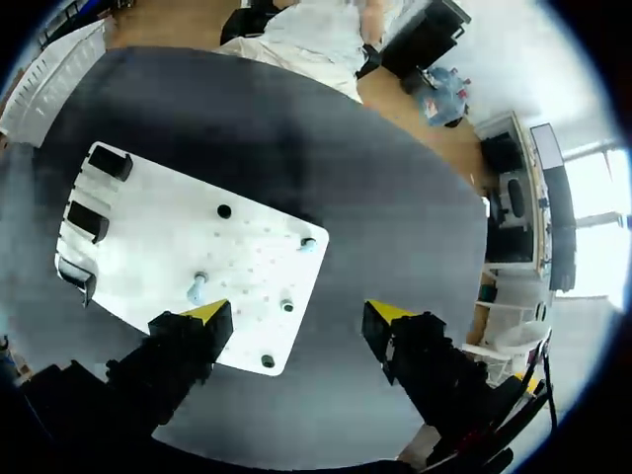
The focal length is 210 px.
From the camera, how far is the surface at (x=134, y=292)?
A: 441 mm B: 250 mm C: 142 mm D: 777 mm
C
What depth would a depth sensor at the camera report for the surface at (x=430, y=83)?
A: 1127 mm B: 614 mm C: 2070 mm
A
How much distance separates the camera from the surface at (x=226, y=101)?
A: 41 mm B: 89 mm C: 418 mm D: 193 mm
D
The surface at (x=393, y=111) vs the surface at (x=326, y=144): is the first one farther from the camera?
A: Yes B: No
A
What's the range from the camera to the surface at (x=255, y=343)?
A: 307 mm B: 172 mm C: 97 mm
B
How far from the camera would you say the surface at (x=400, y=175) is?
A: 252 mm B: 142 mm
A
